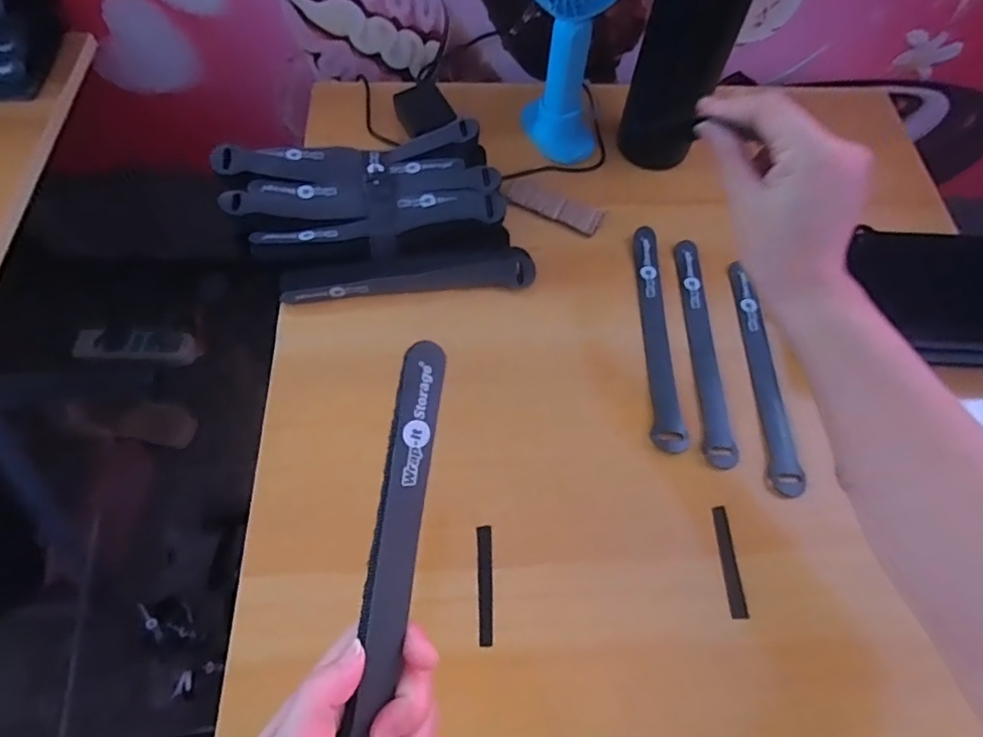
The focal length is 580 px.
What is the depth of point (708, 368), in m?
0.448
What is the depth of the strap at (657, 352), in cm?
45.3
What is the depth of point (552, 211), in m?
0.508
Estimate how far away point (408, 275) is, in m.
0.453
